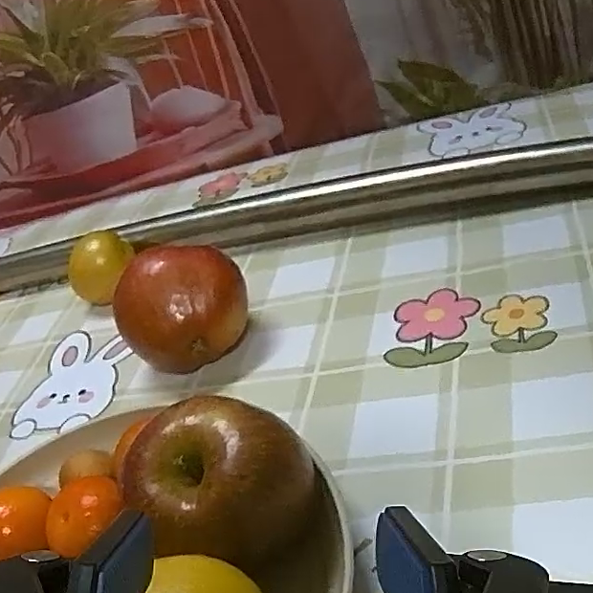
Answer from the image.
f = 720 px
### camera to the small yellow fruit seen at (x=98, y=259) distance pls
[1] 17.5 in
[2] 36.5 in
1

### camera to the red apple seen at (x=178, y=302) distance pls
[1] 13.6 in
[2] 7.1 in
1

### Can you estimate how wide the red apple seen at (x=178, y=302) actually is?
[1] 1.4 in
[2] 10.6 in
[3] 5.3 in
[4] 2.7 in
4

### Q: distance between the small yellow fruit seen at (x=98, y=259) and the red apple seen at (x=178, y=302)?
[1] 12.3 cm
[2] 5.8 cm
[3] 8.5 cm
1

